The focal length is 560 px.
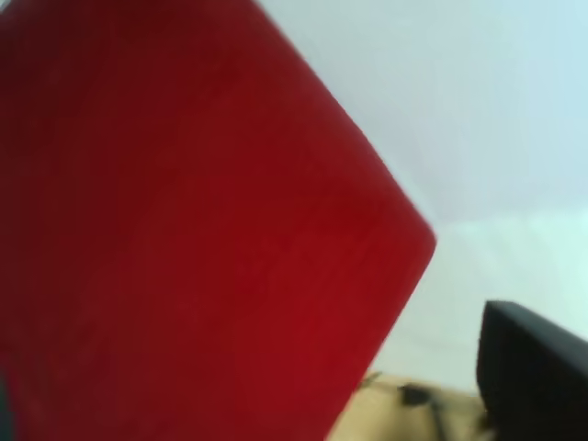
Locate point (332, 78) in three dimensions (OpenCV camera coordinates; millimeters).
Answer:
(33, -155, 570)

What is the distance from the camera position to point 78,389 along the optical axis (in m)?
0.416

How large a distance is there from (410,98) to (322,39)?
0.393ft

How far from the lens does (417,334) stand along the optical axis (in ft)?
2.123

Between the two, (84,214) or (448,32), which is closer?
(84,214)

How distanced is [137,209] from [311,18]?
0.846 ft

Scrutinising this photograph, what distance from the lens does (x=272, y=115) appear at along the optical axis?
20.73 inches

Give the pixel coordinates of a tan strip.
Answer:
[404,410]

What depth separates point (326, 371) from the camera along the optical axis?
0.561 meters

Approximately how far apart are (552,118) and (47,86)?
0.501m

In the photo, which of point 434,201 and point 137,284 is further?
point 434,201

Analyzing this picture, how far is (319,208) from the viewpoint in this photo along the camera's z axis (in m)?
0.558

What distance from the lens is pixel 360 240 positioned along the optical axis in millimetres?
591

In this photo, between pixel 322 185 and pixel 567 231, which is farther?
pixel 567 231

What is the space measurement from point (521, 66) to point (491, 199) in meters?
0.183

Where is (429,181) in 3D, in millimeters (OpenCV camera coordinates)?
(151, -59, 659)

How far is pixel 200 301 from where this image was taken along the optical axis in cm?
47.6

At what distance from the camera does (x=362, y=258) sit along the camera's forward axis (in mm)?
593
